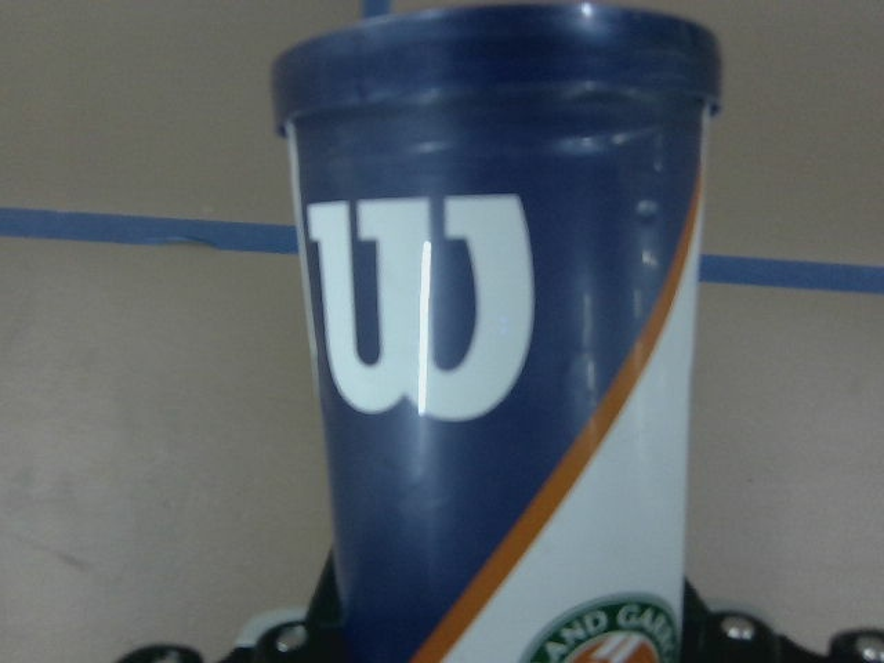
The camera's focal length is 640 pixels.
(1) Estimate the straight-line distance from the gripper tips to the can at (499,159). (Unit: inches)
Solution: 4.4 in.
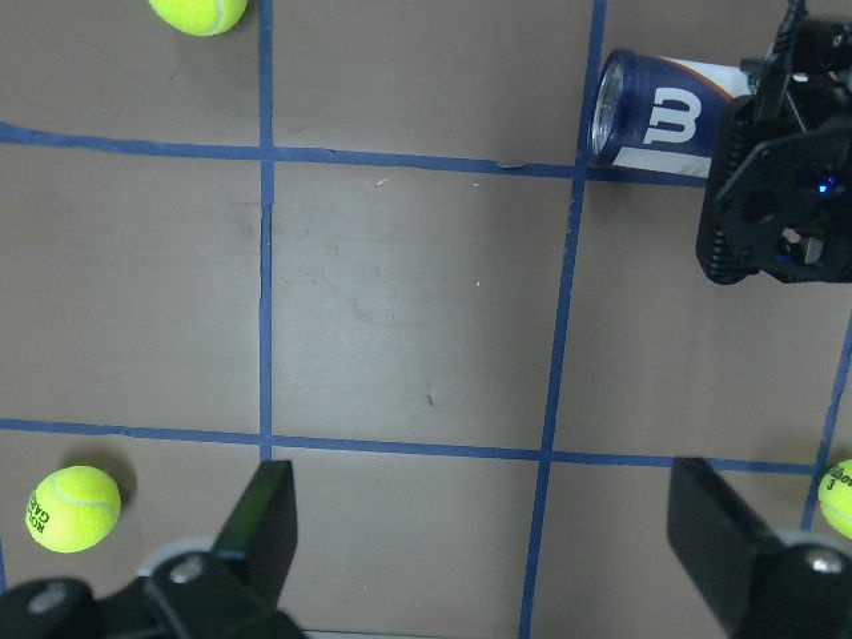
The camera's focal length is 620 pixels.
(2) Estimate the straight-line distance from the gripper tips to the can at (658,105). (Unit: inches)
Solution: 12.4 in.
